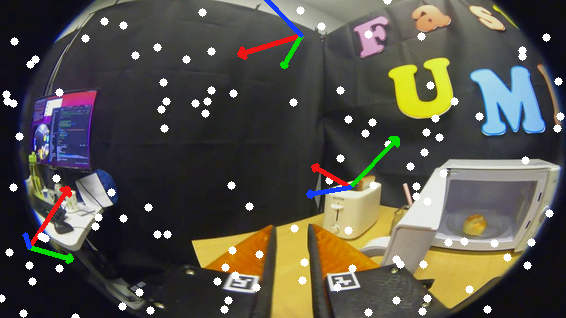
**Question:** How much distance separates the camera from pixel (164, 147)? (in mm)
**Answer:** I'd say 675mm.

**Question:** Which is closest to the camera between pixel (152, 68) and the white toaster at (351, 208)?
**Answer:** Closer: the white toaster at (351, 208)

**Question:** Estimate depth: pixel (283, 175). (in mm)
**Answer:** Looks like 935mm.

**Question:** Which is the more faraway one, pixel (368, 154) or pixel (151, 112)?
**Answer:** My answer is pixel (368, 154).

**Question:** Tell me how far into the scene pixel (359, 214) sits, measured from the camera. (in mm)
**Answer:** It's about 427mm away.

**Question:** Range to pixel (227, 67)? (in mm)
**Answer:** It's about 772mm away.

